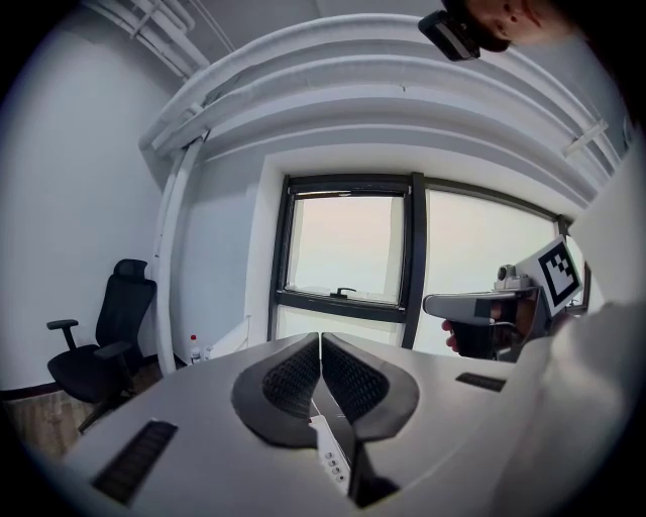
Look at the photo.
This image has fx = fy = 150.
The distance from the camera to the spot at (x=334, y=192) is 99cm.
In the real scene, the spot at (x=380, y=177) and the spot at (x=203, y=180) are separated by 139cm, point to point.
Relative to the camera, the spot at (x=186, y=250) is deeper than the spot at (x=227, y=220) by 13cm.
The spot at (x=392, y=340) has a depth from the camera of 89cm.
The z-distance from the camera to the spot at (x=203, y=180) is 101cm.
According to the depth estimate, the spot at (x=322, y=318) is 103cm from the camera.
